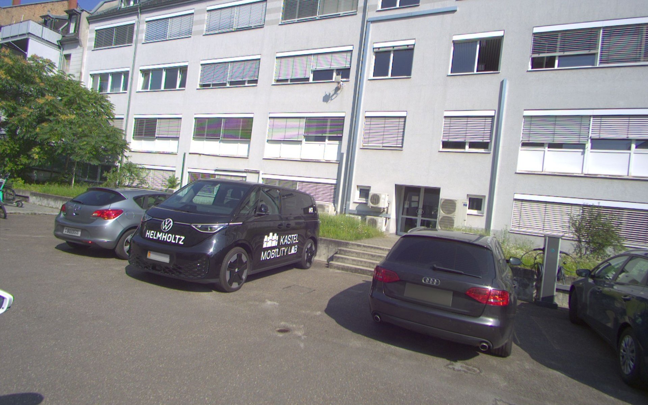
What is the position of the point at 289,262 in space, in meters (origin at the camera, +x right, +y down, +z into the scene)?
(-0.79, 1.08, 7.36)

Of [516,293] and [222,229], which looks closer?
[516,293]

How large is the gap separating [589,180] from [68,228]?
15403mm

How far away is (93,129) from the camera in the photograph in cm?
1837

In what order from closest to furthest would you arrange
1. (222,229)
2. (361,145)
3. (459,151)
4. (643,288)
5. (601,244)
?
(643,288) < (222,229) < (601,244) < (459,151) < (361,145)

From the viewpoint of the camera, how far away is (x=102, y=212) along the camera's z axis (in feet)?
21.6

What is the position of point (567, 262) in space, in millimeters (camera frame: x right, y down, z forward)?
(5938, 1192, 8170)

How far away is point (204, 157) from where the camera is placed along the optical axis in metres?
19.0

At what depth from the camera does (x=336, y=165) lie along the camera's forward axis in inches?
615

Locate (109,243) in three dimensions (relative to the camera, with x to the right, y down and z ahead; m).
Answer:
(-4.26, 0.60, 6.56)

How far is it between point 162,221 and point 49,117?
17.0 metres

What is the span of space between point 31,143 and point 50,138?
176 cm

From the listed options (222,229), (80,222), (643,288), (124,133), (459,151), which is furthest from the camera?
(124,133)

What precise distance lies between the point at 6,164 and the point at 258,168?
13.4m

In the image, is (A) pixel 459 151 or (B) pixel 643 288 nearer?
(B) pixel 643 288

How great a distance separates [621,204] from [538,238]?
107 inches

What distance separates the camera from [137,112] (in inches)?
845

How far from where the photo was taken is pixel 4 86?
17.4 metres

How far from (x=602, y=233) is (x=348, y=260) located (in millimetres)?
6268

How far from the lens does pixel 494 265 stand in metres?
3.72

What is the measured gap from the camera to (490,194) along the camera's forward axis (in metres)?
12.9

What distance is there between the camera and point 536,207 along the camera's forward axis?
1237cm

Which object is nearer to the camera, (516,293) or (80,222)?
(516,293)
